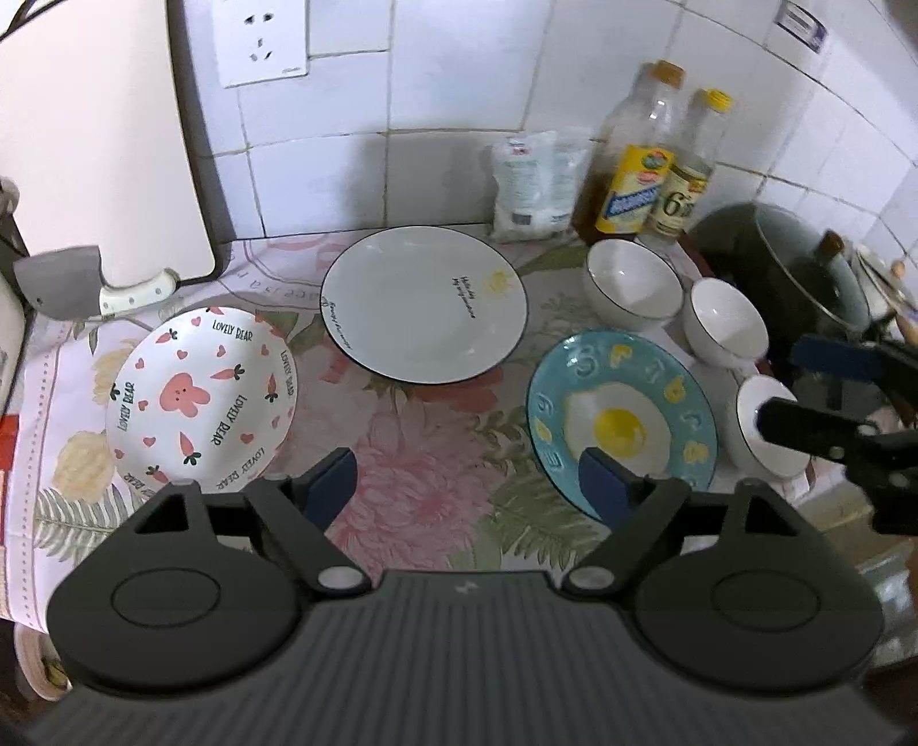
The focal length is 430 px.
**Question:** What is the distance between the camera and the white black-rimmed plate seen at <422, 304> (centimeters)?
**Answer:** Around 42.0 cm.

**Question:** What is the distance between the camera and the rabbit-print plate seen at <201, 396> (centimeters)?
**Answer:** Around 35.5 cm.

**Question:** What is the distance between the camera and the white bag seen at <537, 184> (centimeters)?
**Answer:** Around 44.5 cm.

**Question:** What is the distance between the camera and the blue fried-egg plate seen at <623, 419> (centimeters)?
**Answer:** Around 38.9 cm.

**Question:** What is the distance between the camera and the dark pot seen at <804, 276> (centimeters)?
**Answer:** Around 43.4 cm.

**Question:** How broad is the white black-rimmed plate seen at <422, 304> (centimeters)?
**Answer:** About 19.7 cm, judging by the image.

